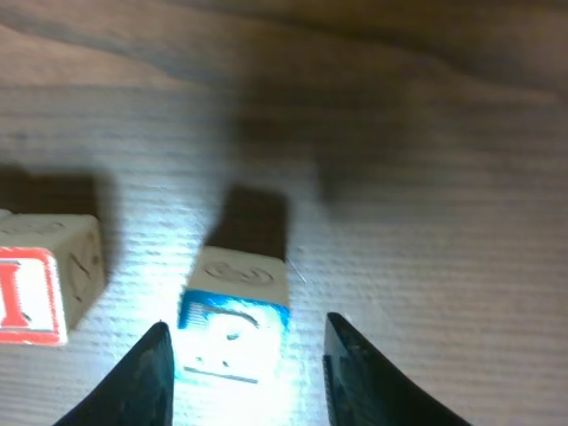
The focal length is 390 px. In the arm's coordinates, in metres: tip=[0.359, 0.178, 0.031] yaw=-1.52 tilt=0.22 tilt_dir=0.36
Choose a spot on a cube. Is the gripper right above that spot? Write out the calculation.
Cube: pixel (27, 264)
Going straight down, the gripper lands at: (240, 334)
Error right in the image ≈ -0.057 m
Error up in the image ≈ 0.018 m
Image right, in the arm's axes = (cos(yaw), sin(yaw)) = (cos(-1.52), sin(-1.52)) = (0.051, -0.999)
Image up, in the arm's axes = (-sin(yaw), cos(yaw)) = (0.999, 0.051)
Move = error right · image right + error up · image up = -0.057 · (0.051, -0.999) + 0.018 · (0.999, 0.051) = (0.015, 0.058) m
New position = tip + move = (0.359, 0.178) + (0.015, 0.058) = (0.374, 0.236) m
Length of the move = √(0.015² + 0.058²) = 0.060 m
Lined up (within 0.02 m)? 0.060 ≥ 0.02, so no
